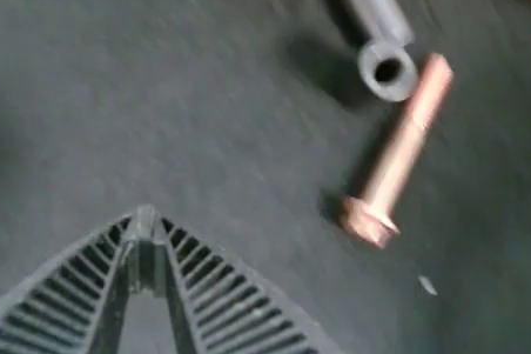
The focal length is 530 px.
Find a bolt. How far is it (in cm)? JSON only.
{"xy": [401, 153], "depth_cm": 19.4}
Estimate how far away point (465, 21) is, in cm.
20.5
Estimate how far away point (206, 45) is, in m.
0.206
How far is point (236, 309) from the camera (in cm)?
9.4
